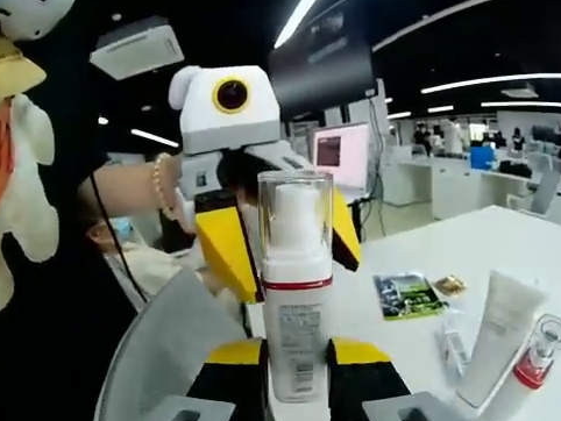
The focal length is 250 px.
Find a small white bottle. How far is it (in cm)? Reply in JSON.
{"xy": [295, 198], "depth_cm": 8.2}
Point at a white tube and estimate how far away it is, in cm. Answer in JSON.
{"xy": [504, 302], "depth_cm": 15.0}
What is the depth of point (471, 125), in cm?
411.2
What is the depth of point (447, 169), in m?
2.46
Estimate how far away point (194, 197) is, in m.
0.13
